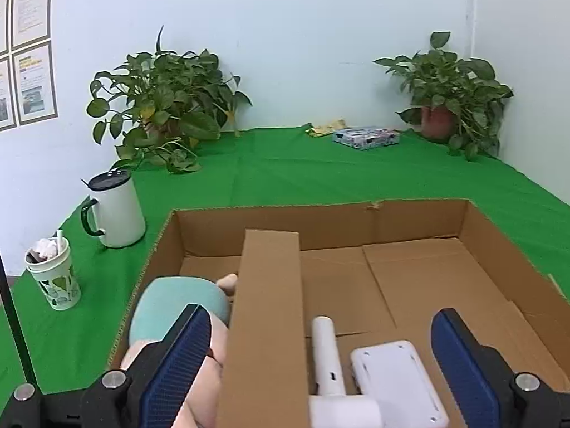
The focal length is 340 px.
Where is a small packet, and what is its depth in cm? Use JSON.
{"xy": [365, 137], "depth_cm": 100.8}
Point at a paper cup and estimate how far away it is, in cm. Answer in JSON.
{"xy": [53, 277], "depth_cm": 33.7}
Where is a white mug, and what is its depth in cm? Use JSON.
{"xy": [117, 210], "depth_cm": 47.7}
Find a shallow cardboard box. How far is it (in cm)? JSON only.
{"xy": [529, 271], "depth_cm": 37.0}
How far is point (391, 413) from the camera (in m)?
0.253
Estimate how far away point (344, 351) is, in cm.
34.5
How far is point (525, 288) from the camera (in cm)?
37.7
